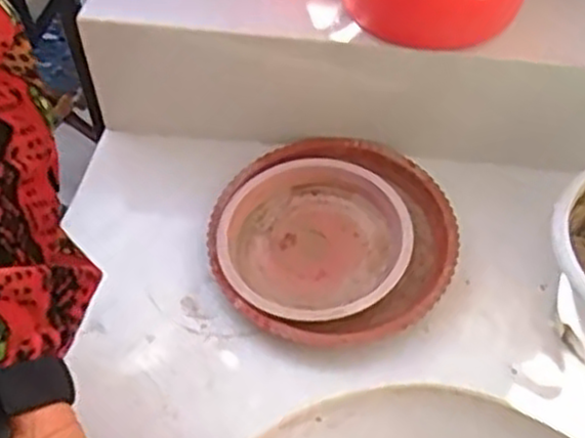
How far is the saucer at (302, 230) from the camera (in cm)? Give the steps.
Edge pixels: (215, 240), (414, 240)
True size ≈ 14.2 cm
Apparent size = 414 − 215 = 199 px
Focal length ≈ 770 px
Distance = focal length × true size ÷ apparent size = 770 × 14.2 ÷ 199 = 54.9 cm
